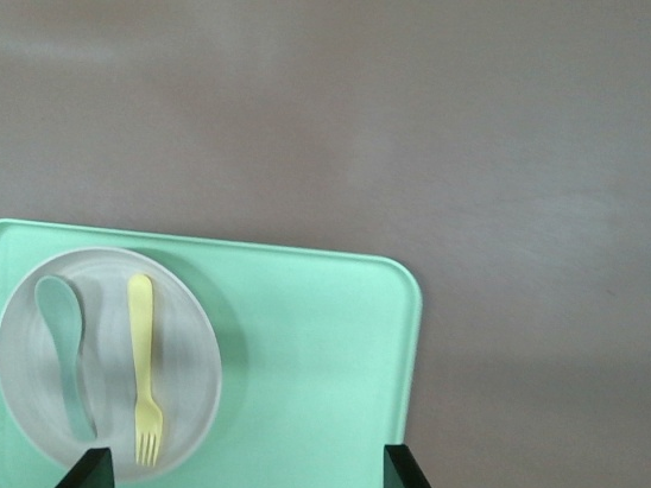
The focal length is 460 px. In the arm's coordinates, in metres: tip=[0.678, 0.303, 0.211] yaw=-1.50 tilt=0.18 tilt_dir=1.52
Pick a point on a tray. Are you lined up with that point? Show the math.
Tray: at (317, 327)
Spot straight below the gripper: (309, 336)
Gap right in the image ≈ 0.007 m
Gap up in the image ≈ 0.009 m
Image right, in the arm's axes = (cos(yaw), sin(yaw)) = (cos(-1.50), sin(-1.50)) = (0.071, -0.997)
Image up, in the arm's axes = (-sin(yaw), cos(yaw)) = (0.997, 0.071)
Move = gap right × image right + gap up × image up = 0.007 × (0.071, -0.997) + 0.009 × (0.997, 0.071) = (0.009, -0.006) m
Goal = tip + move = (0.678, 0.303) + (0.009, -0.006) = (0.687, 0.297) m
Length of the move = √(0.009² + (-0.006)²) = 0.011 m
Lined up (within 0.02 m)? 0.011 < 0.02, so yes
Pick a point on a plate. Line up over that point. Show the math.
Plate: at (99, 272)
Spot straight below the gripper: (309, 336)
Gap right in the image ≈ -0.175 m
Gap up in the image ≈ 0.052 m
Image right, in the arm's axes = (cos(yaw), sin(yaw)) = (cos(-1.50), sin(-1.50)) = (0.071, -0.997)
Image up, in the arm's axes = (-sin(yaw), cos(yaw)) = (0.997, 0.071)
Move = gap right × image right + gap up × image up = -0.175 × (0.071, -0.997) + 0.052 × (0.997, 0.071) = (0.039, 0.178) m
Goal = tip + move = (0.678, 0.303) + (0.039, 0.178) = (0.717, 0.481) m
Length of the move = √(0.039² + 0.178²) = 0.182 m
Lined up before the move (within 0.02 m)? 0.182 ≥ 0.02, so no
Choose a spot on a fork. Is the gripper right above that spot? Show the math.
Fork: at (149, 416)
Spot straight below the gripper: (309, 336)
Gap right in the image ≈ -0.137 m
Gap up in the image ≈ -0.070 m
Image right, in the arm's axes = (cos(yaw), sin(yaw)) = (cos(-1.50), sin(-1.50)) = (0.071, -0.997)
Image up, in the arm's axes = (-sin(yaw), cos(yaw)) = (0.997, 0.071)
Move = gap right × image right + gap up × image up = -0.137 × (0.071, -0.997) + (-0.070) × (0.997, 0.071) = (-0.080, 0.132) m
Goal = tip + move = (0.678, 0.303) + (-0.080, 0.132) = (0.598, 0.435) m
Length of the move = √((-0.080)² + 0.132²) = 0.154 m
Lined up (within 0.02 m)? 0.154 ≥ 0.02, so no
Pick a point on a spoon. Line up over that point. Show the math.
Spoon: at (58, 308)
Spot straight below the gripper: (309, 336)
Gap right in the image ≈ -0.207 m
Gap up in the image ≈ 0.023 m
Image right, in the arm's axes = (cos(yaw), sin(yaw)) = (cos(-1.50), sin(-1.50)) = (0.071, -0.997)
Image up, in the arm's axes = (-sin(yaw), cos(yaw)) = (0.997, 0.071)
Move = gap right × image right + gap up × image up = -0.207 × (0.071, -0.997) + 0.023 × (0.997, 0.071) = (0.008, 0.208) m
Goal = tip + move = (0.678, 0.303) + (0.008, 0.208) = (0.686, 0.511) m
Length of the move = √(0.008² + 0.208²) = 0.208 m
Lined up before the move (within 0.02 m)? 0.208 ≥ 0.02, so no
